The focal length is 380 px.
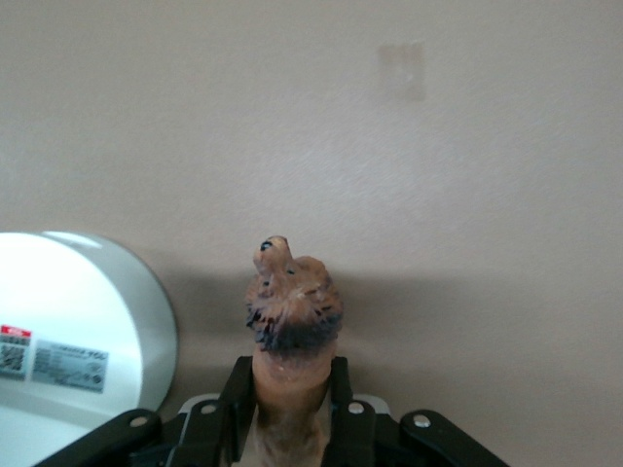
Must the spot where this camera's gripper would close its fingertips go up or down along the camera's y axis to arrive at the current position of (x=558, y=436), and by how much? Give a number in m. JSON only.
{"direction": "down", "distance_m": 0.037}

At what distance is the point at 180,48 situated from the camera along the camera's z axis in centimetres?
19.1

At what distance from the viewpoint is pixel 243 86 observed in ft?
0.622

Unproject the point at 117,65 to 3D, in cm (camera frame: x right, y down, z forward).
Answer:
(-10.1, -8.8, 19.2)

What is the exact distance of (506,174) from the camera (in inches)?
7.30

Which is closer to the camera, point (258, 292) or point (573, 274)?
point (258, 292)

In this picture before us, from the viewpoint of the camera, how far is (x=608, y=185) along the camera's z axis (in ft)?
0.601

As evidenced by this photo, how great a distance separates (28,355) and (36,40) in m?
0.158

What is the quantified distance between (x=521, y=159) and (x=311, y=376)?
0.145m

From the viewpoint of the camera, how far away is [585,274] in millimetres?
185

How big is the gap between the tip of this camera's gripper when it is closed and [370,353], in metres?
0.046

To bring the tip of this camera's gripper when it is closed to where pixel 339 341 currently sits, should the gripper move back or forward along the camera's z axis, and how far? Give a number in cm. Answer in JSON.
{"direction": "forward", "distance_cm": 2.6}

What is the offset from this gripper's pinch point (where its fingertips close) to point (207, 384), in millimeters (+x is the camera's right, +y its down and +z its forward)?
(-45, 14, 29)

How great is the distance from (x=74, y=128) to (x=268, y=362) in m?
0.161

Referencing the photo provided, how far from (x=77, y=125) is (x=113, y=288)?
0.095 metres

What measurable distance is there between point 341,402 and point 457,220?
10.9 centimetres

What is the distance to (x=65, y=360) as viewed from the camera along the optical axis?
169mm

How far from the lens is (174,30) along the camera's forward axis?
0.190 meters

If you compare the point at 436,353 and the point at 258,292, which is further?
the point at 436,353

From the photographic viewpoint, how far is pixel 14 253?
161mm

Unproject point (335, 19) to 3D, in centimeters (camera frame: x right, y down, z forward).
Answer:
(1.0, -10.9, 18.7)

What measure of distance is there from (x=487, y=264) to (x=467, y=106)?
0.258 feet

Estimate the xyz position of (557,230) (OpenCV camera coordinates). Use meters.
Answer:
(0.120, -0.004, 0.185)

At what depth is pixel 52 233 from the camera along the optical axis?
18.2cm
